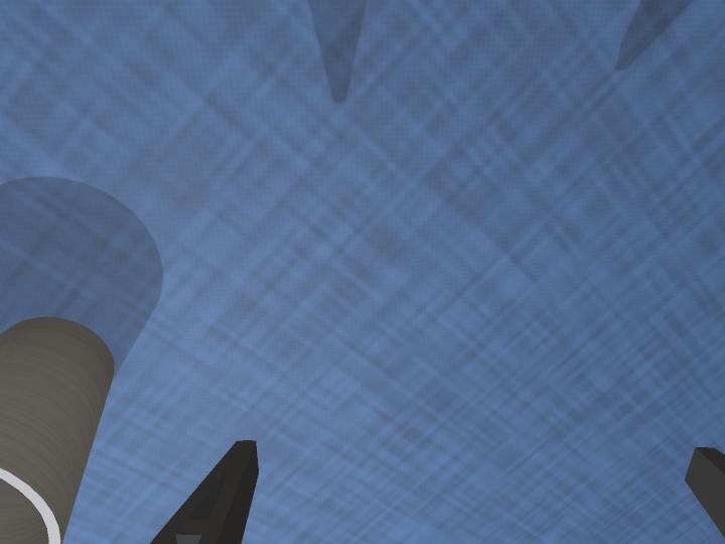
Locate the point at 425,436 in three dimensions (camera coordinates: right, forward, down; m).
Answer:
(0.034, 0.253, 0.089)

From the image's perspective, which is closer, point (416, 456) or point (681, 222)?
point (681, 222)

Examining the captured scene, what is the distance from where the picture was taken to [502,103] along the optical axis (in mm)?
188

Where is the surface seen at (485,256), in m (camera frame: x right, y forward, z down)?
(0.057, 0.215, -0.007)

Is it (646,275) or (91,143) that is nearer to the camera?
(91,143)

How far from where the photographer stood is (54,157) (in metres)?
0.170

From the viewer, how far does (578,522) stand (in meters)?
0.305

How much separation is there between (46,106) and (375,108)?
0.116 meters

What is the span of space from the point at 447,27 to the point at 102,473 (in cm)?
25.4

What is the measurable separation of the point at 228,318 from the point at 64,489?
0.085 meters

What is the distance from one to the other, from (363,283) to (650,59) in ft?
0.492

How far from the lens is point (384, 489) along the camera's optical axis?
264 mm

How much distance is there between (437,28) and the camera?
17.3 centimetres

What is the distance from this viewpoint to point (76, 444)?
0.153 meters

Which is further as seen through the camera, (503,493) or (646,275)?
(503,493)

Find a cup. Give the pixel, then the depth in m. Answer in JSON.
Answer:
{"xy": [47, 423], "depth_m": 0.145}

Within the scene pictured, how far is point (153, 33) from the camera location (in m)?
0.159

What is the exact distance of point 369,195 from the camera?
0.637ft
